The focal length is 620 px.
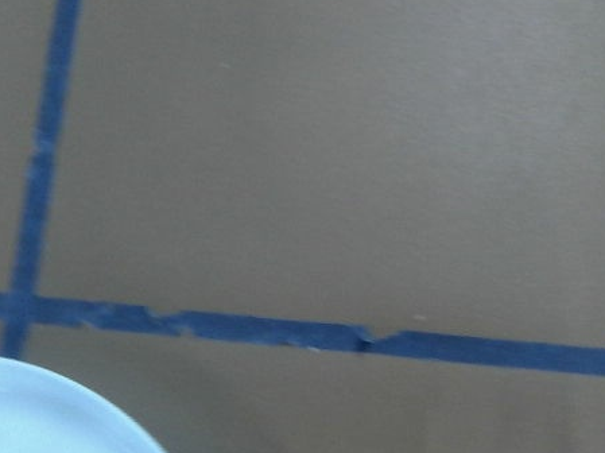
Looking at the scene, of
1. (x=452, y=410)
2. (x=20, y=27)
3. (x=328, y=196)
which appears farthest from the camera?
(x=20, y=27)

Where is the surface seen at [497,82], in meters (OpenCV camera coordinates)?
(0.078, -0.057, 0.244)

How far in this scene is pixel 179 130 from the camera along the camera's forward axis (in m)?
0.25

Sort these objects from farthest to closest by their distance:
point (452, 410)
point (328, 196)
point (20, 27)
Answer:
1. point (20, 27)
2. point (328, 196)
3. point (452, 410)

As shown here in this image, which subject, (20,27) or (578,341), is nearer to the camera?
(578,341)

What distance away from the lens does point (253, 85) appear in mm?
250

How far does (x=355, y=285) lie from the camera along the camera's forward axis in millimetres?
230

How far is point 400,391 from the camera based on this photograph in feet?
0.72

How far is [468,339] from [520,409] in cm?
3.0

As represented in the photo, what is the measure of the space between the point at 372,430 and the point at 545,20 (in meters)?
0.17

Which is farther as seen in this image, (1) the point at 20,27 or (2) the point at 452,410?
(1) the point at 20,27

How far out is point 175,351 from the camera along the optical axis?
0.748 ft

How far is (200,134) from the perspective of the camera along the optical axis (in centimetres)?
24.6

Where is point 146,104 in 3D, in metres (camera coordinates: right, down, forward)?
(-0.061, -0.048, 0.250)

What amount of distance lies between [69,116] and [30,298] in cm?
7.2

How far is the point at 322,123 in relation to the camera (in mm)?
245

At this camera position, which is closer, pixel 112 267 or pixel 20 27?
pixel 112 267

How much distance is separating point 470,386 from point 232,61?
0.15 meters

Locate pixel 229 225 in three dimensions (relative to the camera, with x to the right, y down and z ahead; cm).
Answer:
(-2.7, 0.0, 23.7)

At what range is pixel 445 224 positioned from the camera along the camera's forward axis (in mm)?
233

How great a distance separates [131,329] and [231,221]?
0.175 ft

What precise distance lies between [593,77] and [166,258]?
0.18 meters

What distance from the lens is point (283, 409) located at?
221mm
